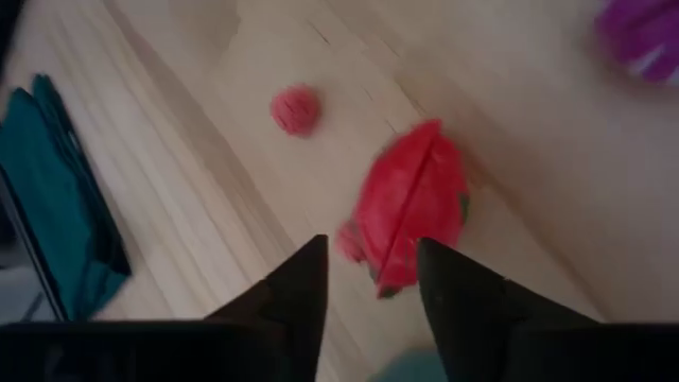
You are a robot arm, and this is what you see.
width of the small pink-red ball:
2.8 cm
